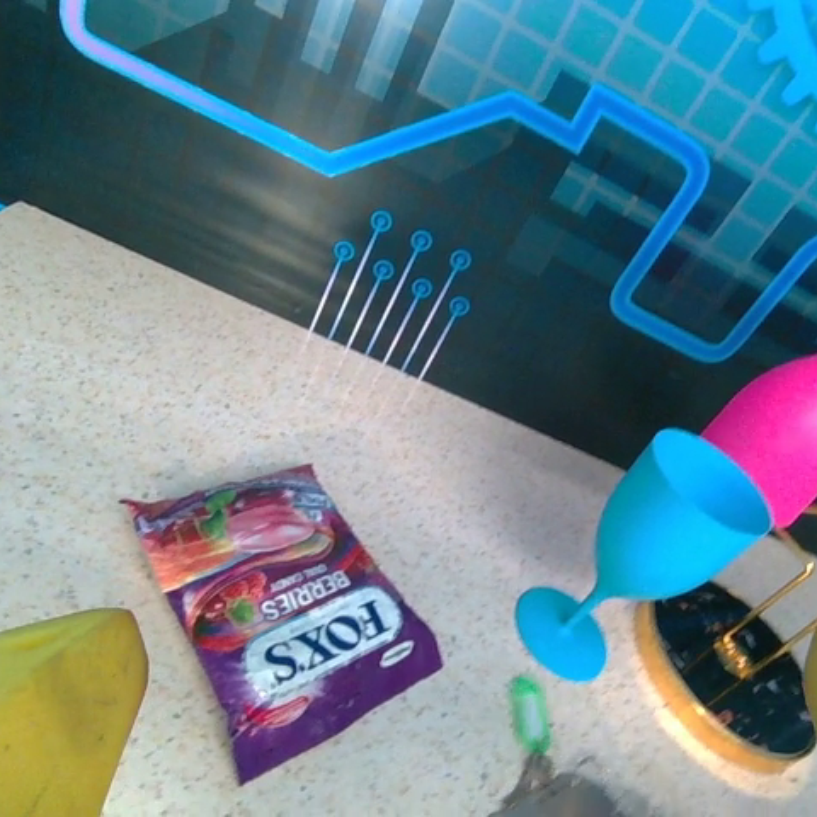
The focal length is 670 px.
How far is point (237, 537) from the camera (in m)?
0.37
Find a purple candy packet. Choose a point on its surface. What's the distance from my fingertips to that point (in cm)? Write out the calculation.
Where the fingertips would meet: pixel (473, 651), depth ≈ 9.3 cm
Purple candy packet: pixel (307, 639), depth ≈ 35.0 cm
Ahead = object depth − fingertip depth = 35.0 − 9.3 = 25.7 cm
Right of the fingertips ≈ -8.5 cm
Down from the fingertips ≈ 8.8 cm
Distance = √(ahead² + right² + down²) = √(25.7² + (-8.5)² + 8.8²) = 28.5 cm
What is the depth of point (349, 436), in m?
0.53
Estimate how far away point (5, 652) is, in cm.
7.6
